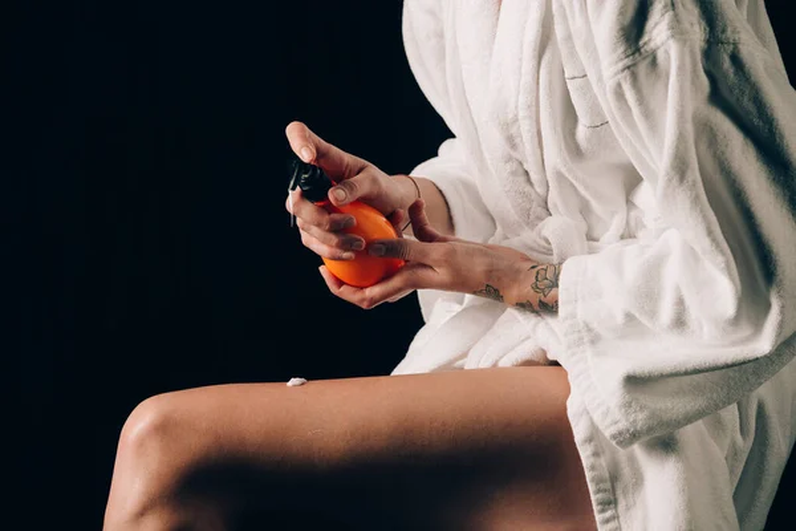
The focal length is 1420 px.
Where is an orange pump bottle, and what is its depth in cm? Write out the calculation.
Position in the image: (362, 228)
Endpoints: (296, 158), (384, 279)
Span in the image = sqrt((384 - 296)^2 + (279 - 158)^2) = 150 px
True span ≈ 14.0 cm
Distance from the camera = focal length * true span / span in the image = 1420 * 14.0 / 150 = 132.5 cm
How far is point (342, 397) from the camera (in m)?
1.272
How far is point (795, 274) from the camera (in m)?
1.164
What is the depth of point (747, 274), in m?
1.177
